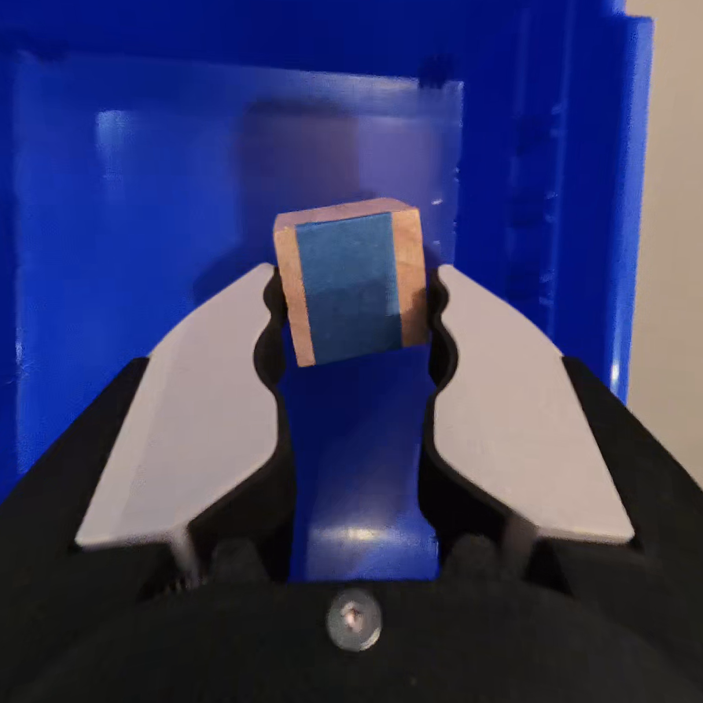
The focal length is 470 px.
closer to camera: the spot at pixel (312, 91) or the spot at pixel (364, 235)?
The spot at pixel (364, 235)
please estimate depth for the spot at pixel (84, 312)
Approximately 20 cm
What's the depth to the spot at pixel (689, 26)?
Approximately 19 cm
